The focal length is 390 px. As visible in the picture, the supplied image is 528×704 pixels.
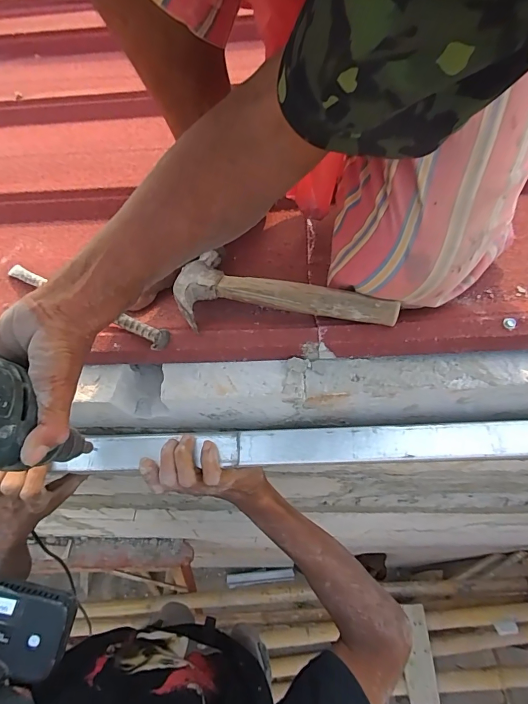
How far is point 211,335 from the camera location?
0.408m

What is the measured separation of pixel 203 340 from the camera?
1.338ft

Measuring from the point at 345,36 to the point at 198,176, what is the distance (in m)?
0.131

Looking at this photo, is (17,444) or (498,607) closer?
(17,444)

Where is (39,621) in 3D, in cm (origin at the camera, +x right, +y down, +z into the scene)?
(-14.9, 17.9, 25.4)

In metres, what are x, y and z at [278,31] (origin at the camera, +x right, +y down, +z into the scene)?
(0.010, -0.224, 0.276)

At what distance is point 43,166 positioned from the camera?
616 millimetres

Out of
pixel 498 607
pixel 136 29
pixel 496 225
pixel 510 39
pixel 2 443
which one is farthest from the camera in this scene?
pixel 498 607

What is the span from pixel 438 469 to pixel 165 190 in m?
0.585

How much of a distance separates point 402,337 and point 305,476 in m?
0.369

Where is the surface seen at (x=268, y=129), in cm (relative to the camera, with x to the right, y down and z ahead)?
(0.3, -15.0, 26.4)

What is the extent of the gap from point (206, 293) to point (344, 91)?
0.830 ft

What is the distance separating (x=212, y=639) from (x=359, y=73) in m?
0.908

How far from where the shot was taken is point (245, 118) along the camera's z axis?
0.273m

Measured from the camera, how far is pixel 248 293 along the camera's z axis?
1.358 ft

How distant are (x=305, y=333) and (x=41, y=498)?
1.098ft

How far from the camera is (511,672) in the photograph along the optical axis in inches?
59.10

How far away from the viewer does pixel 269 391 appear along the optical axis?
391mm

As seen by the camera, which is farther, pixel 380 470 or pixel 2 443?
pixel 380 470

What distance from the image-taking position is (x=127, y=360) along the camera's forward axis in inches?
16.37

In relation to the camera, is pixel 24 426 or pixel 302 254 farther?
pixel 302 254

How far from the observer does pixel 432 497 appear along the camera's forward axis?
0.862 metres

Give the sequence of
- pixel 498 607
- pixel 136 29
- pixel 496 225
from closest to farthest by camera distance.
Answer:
pixel 136 29, pixel 496 225, pixel 498 607
